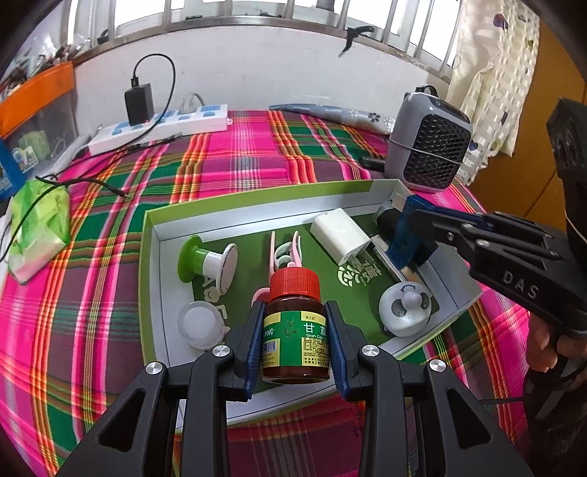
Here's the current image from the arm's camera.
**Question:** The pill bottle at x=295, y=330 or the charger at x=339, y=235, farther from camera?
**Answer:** charger

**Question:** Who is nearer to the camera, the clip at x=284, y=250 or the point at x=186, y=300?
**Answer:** point at x=186, y=300

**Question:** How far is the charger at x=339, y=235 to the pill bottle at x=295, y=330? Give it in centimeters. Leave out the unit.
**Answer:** 9.7

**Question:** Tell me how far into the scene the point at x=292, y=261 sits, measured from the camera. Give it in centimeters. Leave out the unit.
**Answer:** 15.3

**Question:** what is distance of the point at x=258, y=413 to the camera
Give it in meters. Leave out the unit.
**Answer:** 0.103

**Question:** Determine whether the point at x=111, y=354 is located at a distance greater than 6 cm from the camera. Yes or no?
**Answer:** Yes

